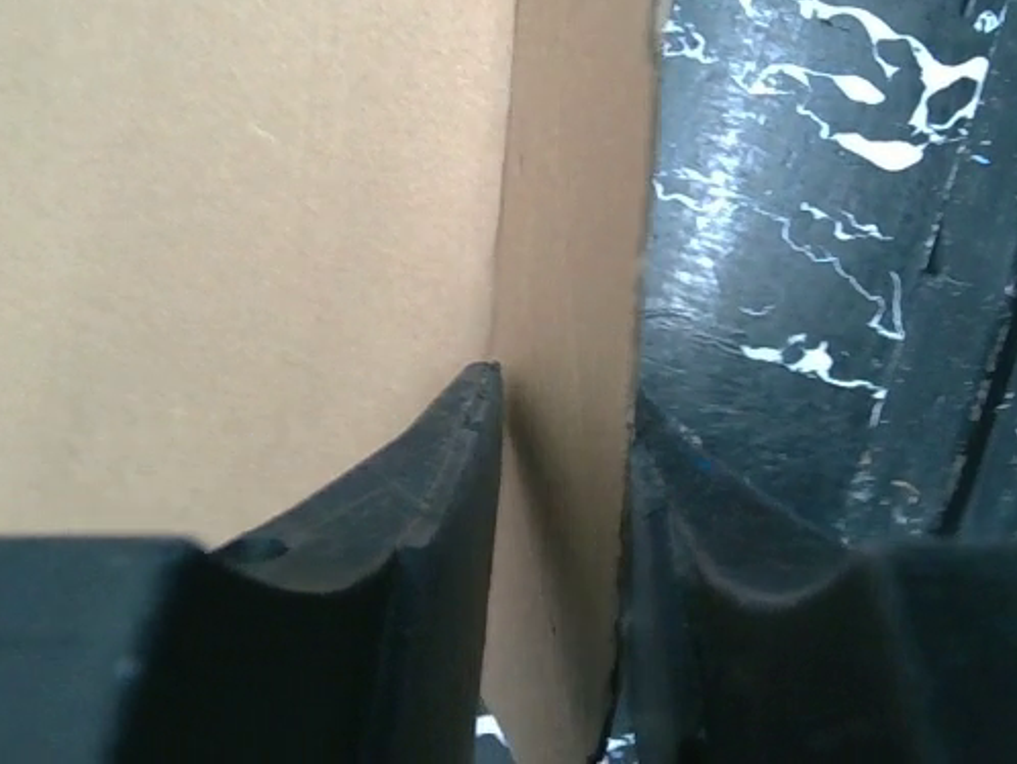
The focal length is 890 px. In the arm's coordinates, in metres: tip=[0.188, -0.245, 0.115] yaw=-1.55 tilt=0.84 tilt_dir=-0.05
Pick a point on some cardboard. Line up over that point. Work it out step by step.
Cardboard: pixel (143, 27)
Spot straight below the gripper: (525, 329)
Error right in the image ≈ -0.102 m
Error up in the image ≈ 0.082 m
Image right, in the arm's axes = (cos(yaw), sin(yaw)) = (cos(-1.55), sin(-1.55)) = (0.021, -1.000)
Image up, in the arm's axes = (-sin(yaw), cos(yaw)) = (1.000, 0.021)
Move = error right · image right + error up · image up = -0.102 · (0.021, -1.000) + 0.082 · (1.000, 0.021) = (0.080, 0.104) m
New position = tip + move = (0.188, -0.245) + (0.080, 0.104) = (0.268, -0.141) m
Length of the move = √(0.080² + 0.104²) = 0.131 m
Lined up already (within 0.02 m)? 0.131 ≥ 0.02, so no
